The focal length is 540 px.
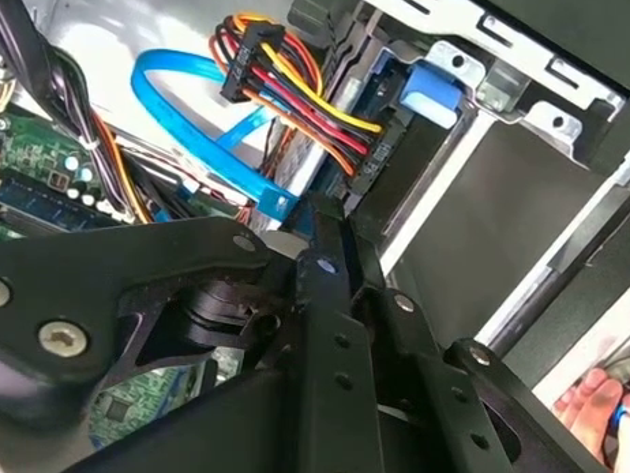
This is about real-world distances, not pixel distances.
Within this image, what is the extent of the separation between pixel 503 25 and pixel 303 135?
9.0cm

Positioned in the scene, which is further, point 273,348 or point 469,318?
point 469,318

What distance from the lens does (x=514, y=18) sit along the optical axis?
0.451 feet

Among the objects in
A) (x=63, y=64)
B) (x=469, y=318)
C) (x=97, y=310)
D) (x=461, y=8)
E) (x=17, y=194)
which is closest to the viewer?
(x=97, y=310)

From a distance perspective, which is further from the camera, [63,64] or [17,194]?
[17,194]

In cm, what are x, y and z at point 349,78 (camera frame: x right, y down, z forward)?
(1.0, -4.8, 16.7)

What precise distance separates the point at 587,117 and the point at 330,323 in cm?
11.1

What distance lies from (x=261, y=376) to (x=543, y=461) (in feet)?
0.183

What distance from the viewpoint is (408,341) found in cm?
11.1

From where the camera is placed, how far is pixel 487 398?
110 millimetres

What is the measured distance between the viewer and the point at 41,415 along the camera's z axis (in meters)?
0.063

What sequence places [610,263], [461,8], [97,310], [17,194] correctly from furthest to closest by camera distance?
[17,194] → [610,263] → [461,8] → [97,310]

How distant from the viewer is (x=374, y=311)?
0.125m

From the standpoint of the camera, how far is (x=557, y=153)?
0.696 feet

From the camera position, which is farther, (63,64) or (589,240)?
(63,64)

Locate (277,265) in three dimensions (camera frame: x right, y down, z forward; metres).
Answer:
(-0.008, 0.006, 0.117)

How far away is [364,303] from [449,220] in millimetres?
176

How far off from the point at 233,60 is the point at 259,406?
11.7cm

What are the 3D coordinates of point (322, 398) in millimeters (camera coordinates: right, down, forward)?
(1, 22, 74)

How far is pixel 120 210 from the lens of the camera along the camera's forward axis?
28.8 cm

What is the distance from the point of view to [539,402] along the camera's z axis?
11.0cm

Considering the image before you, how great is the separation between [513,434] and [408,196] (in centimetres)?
8.8

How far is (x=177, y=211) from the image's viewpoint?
269 millimetres
